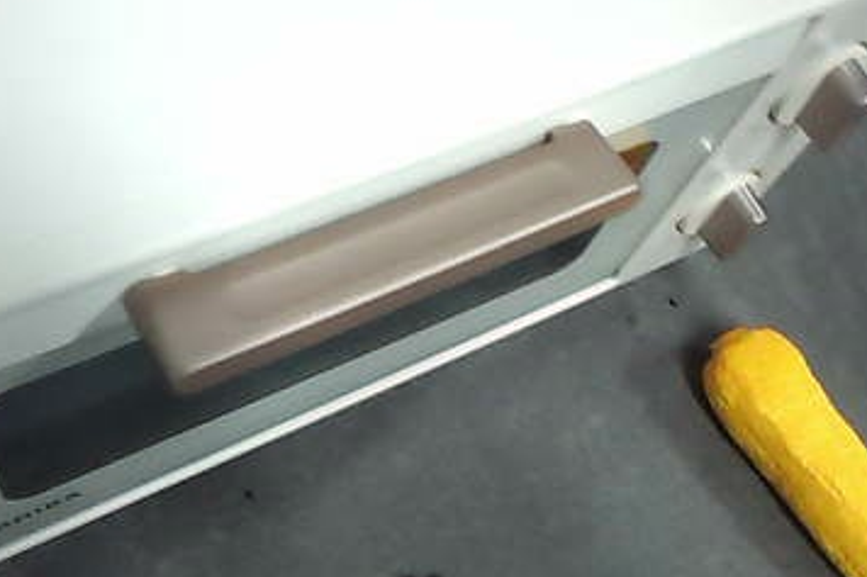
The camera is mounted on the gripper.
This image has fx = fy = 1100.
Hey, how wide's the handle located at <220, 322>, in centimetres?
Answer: 2.5 cm
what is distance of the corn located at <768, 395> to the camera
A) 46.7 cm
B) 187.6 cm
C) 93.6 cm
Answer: A) 46.7 cm
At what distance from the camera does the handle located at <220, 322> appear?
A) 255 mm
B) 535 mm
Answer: A) 255 mm
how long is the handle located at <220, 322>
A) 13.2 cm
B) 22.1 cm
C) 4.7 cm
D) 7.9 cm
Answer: A) 13.2 cm
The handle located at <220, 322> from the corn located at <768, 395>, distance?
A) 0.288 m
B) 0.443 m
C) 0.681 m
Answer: A) 0.288 m
